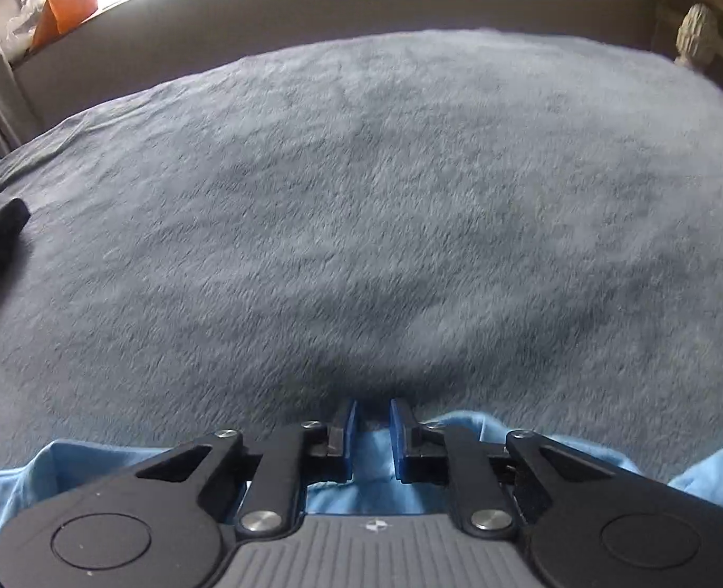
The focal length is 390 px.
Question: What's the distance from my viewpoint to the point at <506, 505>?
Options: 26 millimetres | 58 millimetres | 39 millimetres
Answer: 58 millimetres

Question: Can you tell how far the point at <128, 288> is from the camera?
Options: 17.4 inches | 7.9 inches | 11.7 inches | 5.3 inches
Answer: 7.9 inches

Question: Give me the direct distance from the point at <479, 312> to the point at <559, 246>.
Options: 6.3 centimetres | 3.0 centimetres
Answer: 6.3 centimetres

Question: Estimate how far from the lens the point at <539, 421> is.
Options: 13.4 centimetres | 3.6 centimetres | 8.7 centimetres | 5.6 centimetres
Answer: 13.4 centimetres

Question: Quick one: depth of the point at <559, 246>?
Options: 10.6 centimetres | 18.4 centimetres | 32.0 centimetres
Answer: 18.4 centimetres

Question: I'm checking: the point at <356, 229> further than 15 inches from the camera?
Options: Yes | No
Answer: No

